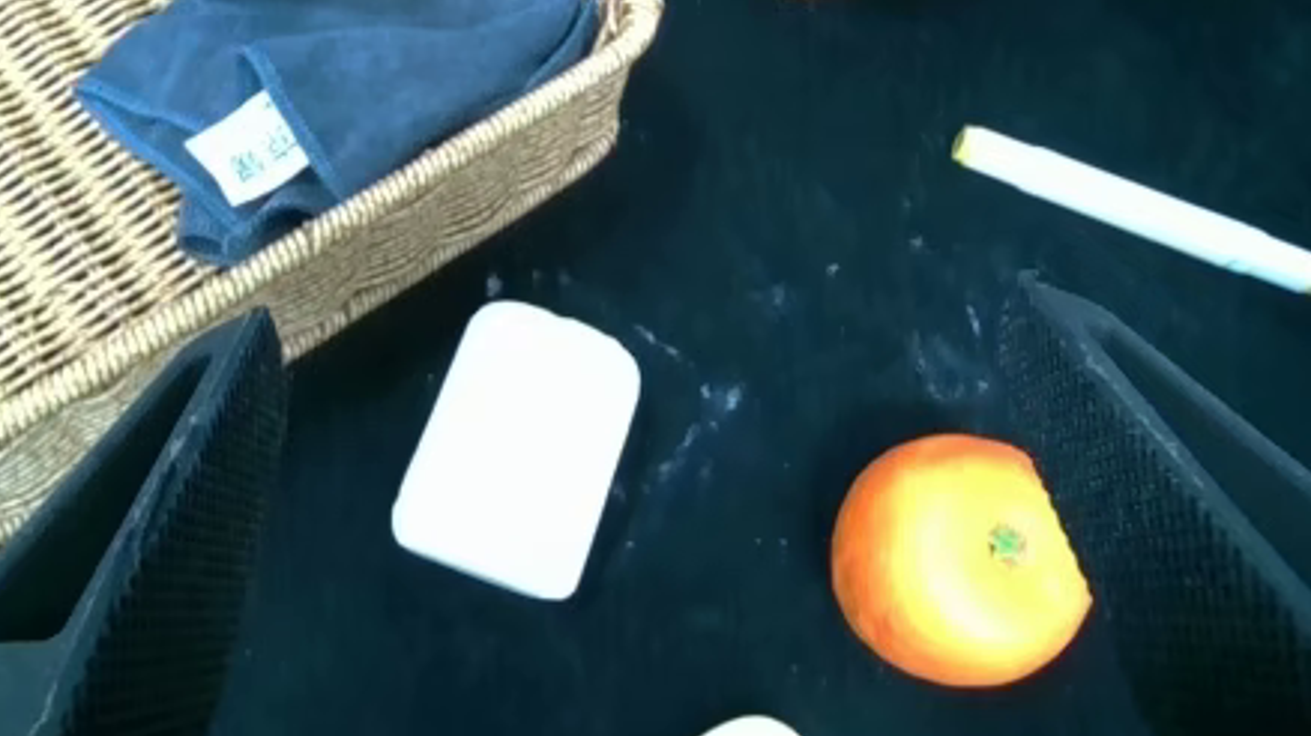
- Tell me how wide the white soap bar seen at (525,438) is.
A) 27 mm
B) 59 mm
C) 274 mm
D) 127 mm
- B
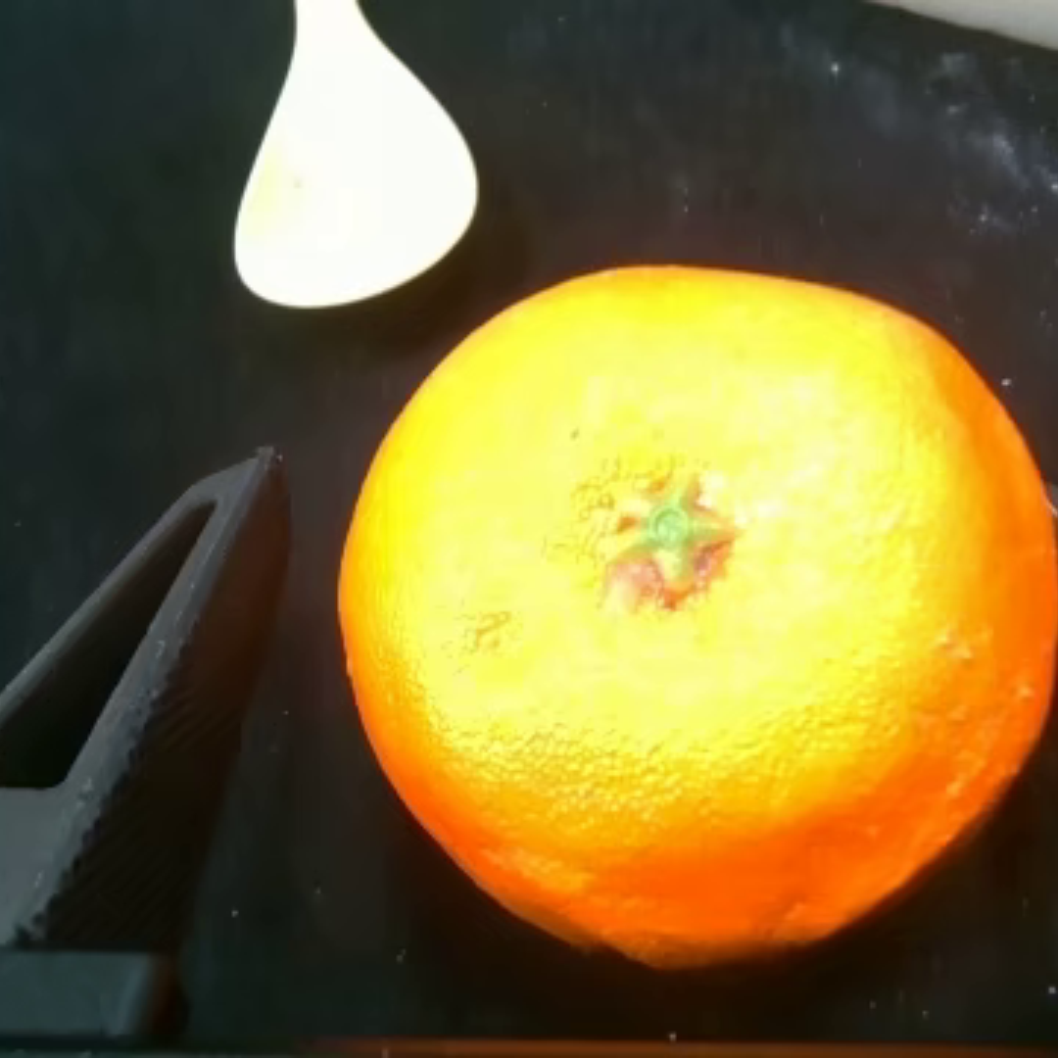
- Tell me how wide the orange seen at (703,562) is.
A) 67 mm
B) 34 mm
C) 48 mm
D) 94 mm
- A
